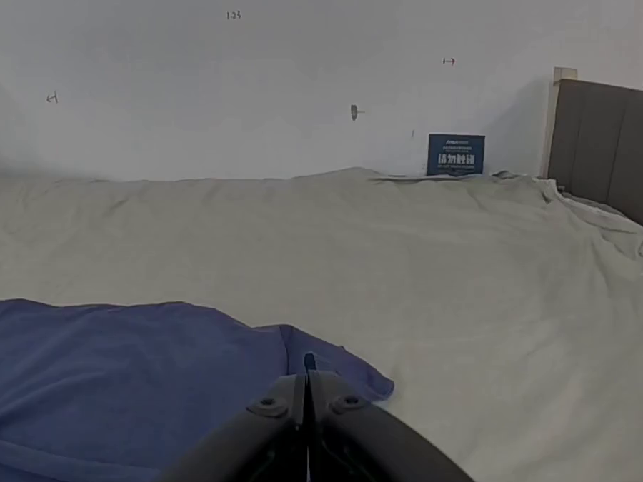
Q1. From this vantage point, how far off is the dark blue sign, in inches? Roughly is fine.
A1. That's 47 inches.

